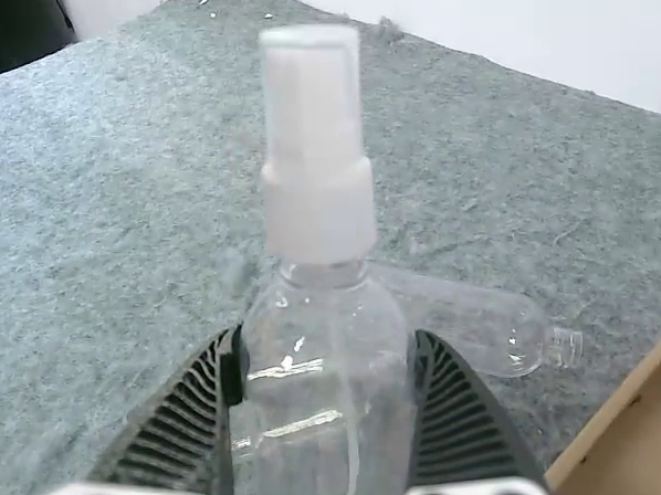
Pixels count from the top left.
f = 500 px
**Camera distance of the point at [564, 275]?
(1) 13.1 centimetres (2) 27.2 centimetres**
2

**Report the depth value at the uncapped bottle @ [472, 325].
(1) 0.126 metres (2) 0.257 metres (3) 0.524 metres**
2

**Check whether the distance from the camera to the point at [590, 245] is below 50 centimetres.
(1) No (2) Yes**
2

